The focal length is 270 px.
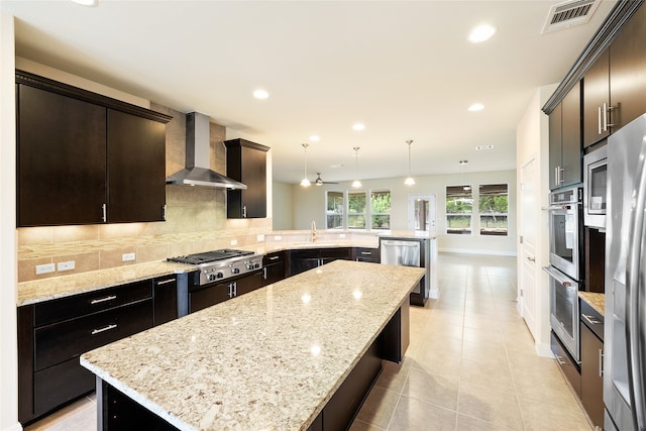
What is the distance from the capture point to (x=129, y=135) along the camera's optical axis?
8.52 feet

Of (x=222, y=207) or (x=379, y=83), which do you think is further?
(x=222, y=207)

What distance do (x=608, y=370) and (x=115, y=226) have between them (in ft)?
11.9

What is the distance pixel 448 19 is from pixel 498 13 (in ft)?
0.96

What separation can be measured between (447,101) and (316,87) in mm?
1503

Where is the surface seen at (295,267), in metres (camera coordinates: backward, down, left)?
(-4.36, 0.85, 0.45)

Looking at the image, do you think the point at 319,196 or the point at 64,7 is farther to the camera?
the point at 319,196

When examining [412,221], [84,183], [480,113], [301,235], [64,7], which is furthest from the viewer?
[412,221]

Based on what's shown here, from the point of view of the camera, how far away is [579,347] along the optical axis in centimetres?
192

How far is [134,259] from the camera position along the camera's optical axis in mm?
2857

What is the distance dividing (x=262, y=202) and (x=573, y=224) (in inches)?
141

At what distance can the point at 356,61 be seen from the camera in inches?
86.7

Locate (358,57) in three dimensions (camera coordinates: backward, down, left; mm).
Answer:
(-2145, -1262, -285)

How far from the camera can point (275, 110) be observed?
10.8 feet

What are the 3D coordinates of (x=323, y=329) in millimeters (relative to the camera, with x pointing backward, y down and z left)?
(-1242, 526, -2)

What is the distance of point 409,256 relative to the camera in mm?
4195

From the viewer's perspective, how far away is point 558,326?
2.32 metres

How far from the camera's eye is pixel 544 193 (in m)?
2.63

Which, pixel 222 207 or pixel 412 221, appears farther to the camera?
pixel 412 221

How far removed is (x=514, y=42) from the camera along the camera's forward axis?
198 centimetres

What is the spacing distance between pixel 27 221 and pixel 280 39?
2225mm

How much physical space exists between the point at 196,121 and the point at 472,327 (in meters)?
4.27

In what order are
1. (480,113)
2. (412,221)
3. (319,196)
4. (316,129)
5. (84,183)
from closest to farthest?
(84,183)
(480,113)
(316,129)
(412,221)
(319,196)
